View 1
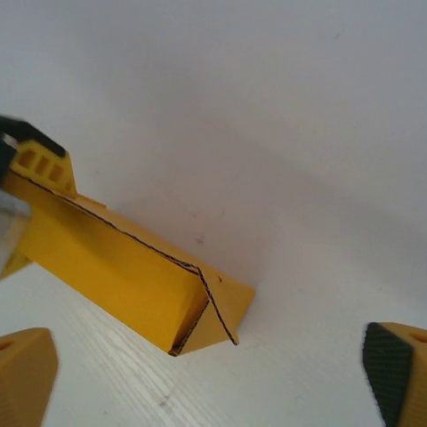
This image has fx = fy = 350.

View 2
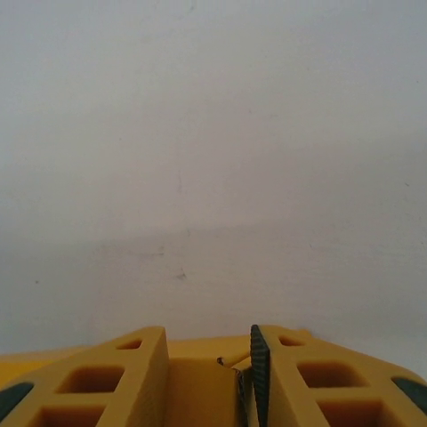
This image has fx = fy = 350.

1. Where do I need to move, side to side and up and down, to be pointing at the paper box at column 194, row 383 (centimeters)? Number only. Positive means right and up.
-0.6, -0.2
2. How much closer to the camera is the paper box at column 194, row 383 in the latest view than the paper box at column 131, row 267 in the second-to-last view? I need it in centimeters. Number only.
8.3
